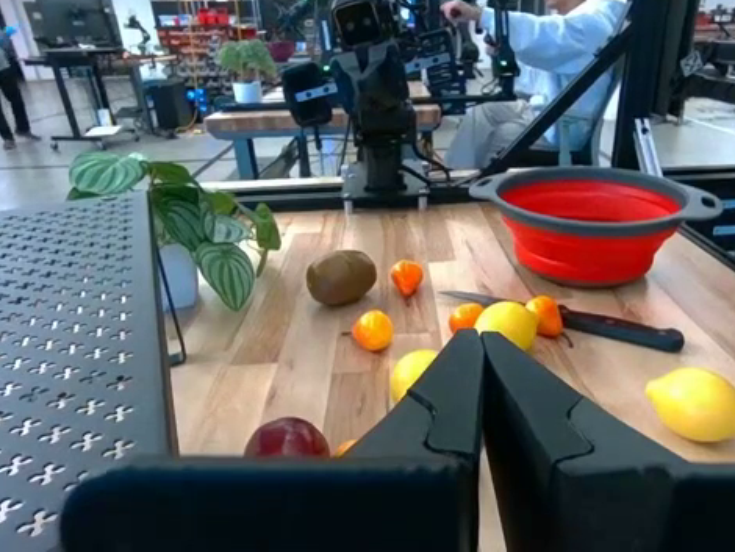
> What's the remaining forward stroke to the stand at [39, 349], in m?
0.048 m
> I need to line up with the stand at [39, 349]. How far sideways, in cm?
left by 13.9 cm
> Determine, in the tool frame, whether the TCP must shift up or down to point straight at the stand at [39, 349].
down
